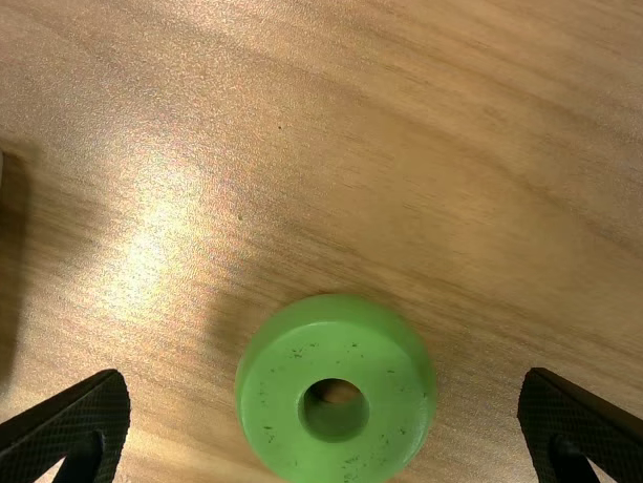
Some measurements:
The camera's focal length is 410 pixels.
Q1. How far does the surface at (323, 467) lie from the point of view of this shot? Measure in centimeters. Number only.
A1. 10.3

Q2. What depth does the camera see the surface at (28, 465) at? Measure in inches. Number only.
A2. 2.6

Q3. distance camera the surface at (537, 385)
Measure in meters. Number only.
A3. 0.086

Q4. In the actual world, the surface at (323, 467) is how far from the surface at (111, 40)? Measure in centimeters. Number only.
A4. 12.6

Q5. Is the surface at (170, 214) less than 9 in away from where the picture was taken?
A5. yes

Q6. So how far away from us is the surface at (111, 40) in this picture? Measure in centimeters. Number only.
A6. 10.9

